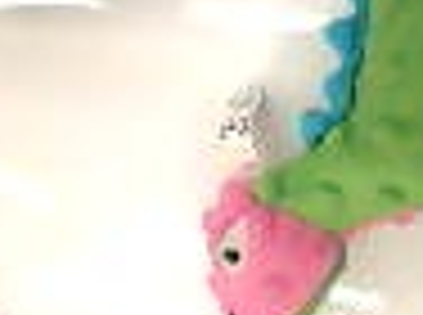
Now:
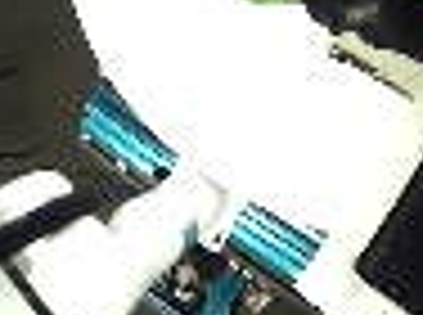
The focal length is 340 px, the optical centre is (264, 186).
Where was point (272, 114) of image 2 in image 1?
[31, 263]
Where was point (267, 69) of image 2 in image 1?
[14, 194]
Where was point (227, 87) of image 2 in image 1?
out of view
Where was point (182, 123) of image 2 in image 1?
out of view
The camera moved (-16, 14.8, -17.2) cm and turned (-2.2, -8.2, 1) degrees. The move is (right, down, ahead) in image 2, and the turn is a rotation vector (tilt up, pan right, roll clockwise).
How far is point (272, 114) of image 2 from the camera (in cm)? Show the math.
Same point in image 1: (31, 263)
Lens distortion: too large to triangulate
Depth: about 43.3 cm
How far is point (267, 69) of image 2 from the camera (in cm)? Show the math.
Same point in image 1: (14, 194)
Lens distortion: too large to triangulate
Depth: about 41.8 cm
